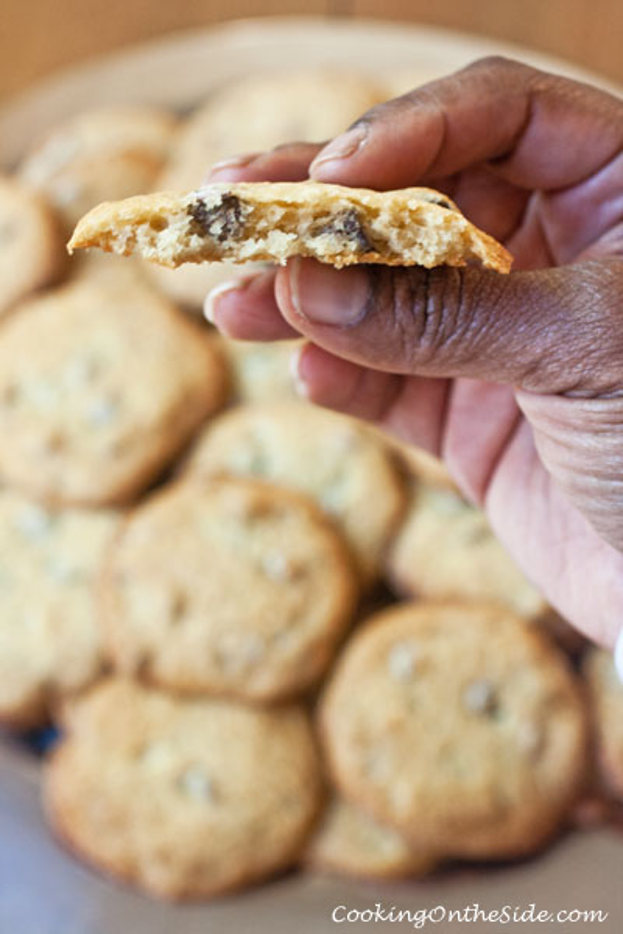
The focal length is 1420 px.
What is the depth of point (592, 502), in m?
0.283
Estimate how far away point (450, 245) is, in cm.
23.8
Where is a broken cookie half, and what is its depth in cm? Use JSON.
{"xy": [290, 226], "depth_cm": 24.6}
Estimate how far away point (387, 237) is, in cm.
24.4
